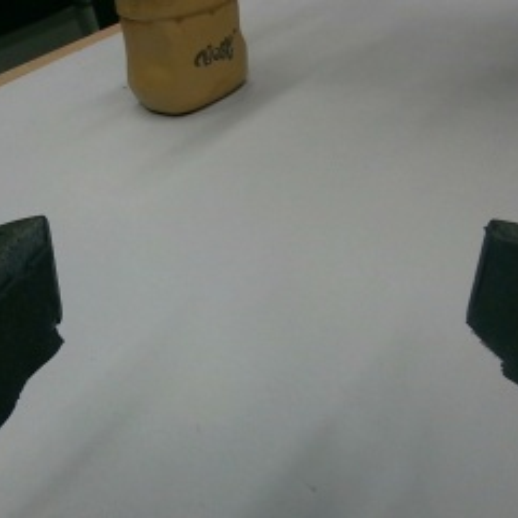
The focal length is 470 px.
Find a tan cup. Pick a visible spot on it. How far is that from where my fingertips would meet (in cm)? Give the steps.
Where the fingertips would meet: pixel (272, 267), depth ≈ 11.2 cm
Tan cup: pixel (182, 33), depth ≈ 28.0 cm
Ahead = object depth − fingertip depth = 28.0 − 11.2 = 16.8 cm
Right of the fingertips ≈ -3.9 cm
Down from the fingertips ≈ -13.7 cm
Distance = √(ahead² + right² + down²) = √(16.8² + (-3.9)² + (-13.7)²) = 22.0 cm
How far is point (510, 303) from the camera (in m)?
0.084
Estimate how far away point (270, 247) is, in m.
0.206
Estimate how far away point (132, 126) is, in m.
0.316
